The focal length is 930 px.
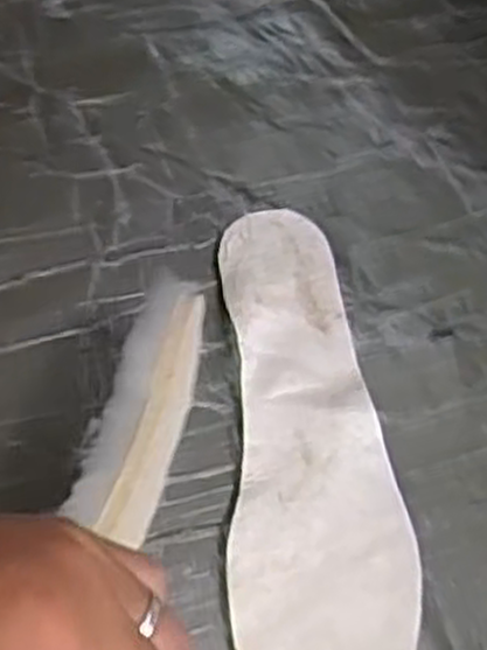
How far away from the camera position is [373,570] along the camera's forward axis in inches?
19.80

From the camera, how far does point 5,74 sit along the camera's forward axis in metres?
0.569

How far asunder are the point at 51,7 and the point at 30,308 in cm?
21.3

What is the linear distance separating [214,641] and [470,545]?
0.146m

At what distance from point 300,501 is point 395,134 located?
0.243m

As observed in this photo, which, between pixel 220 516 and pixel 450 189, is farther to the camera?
pixel 450 189

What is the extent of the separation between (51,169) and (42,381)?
0.132 meters

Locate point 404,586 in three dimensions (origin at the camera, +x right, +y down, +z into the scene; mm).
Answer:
(78, 128, 502)

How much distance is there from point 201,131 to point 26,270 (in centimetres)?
14.5

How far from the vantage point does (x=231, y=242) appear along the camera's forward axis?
549 mm

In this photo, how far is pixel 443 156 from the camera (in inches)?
23.64

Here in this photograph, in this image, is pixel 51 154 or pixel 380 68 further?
pixel 380 68

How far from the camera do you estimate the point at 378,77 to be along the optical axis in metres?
0.615

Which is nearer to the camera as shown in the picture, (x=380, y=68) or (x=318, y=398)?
(x=318, y=398)

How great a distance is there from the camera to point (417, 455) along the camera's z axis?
0.541 metres

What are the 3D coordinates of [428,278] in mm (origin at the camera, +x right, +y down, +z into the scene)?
(109, -29, 573)

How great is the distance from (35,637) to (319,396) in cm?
32.0

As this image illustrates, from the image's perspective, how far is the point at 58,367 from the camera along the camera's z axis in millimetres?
520

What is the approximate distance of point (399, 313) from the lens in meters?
0.568

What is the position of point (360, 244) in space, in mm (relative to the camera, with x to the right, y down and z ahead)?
(70, -50, 576)

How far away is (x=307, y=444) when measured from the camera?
519 mm
